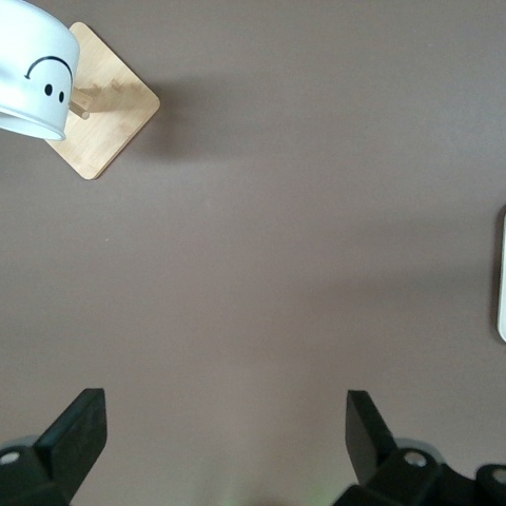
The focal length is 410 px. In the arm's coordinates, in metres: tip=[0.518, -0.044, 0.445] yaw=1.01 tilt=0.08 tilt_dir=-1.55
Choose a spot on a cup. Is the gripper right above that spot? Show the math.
Cup: pixel (8, 66)
Where the gripper would land: (266, 258)
Offset right in the picture ≈ -0.184 m
Offset up in the picture ≈ 0.190 m
Picture right, in the arm's axes = (cos(yaw), sin(yaw)) = (cos(1.01), sin(1.01)) = (0.532, 0.847)
Picture up, in the arm's axes = (-sin(yaw), cos(yaw)) = (-0.847, 0.532)
Move = offset right * picture right + offset up * picture up = -0.184 * (0.532, 0.847) + 0.190 * (-0.847, 0.532) = (-0.259, -0.055) m
Target = tip + move = (0.518, -0.044) + (-0.259, -0.055) = (0.259, -0.099) m
Length of the move = sqrt((-0.259)^2 + (-0.055)^2) = 0.265 m
Lined up (within 0.02 m)? 0.265 >= 0.02, so no
